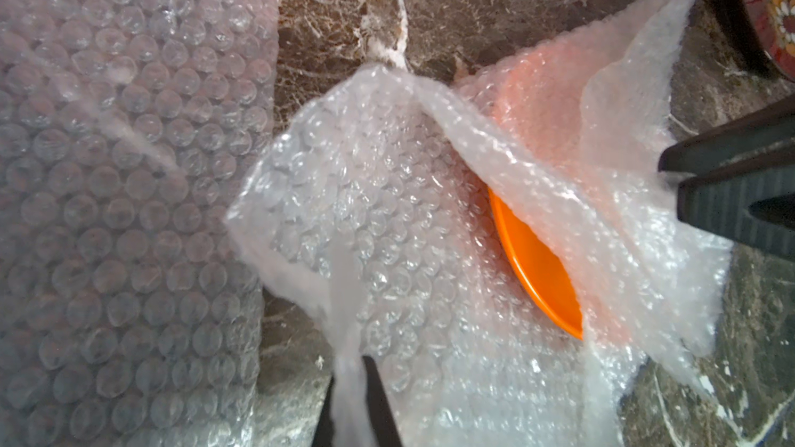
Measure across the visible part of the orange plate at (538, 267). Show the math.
Actual span ~ 7.0 cm
Edge pixels: (489, 193), (581, 334)
Span in the image = sqrt((581 - 489)**2 + (334 - 193)**2) = 168 px
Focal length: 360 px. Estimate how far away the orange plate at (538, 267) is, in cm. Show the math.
Depth = focal length * actual span / span in the image = 360 * 7.0 / 168 = 15.0 cm
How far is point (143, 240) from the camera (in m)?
0.122
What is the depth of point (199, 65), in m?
0.140
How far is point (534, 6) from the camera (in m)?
0.237
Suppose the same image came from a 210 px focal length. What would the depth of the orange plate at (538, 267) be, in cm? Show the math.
Depth = focal length * actual span / span in the image = 210 * 7.0 / 168 = 8.8 cm
